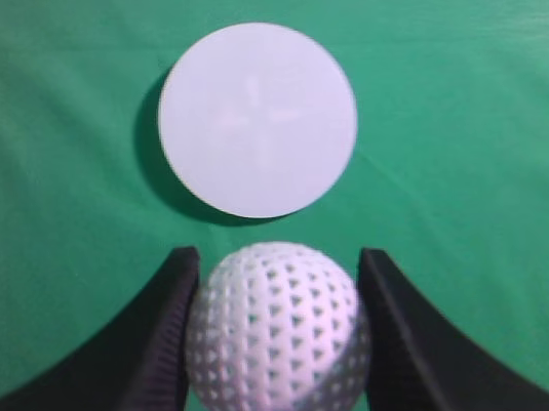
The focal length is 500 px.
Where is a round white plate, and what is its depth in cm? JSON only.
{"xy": [258, 119], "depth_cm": 31.0}
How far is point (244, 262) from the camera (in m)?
0.098
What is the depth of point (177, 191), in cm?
32.1
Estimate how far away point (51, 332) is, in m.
0.319
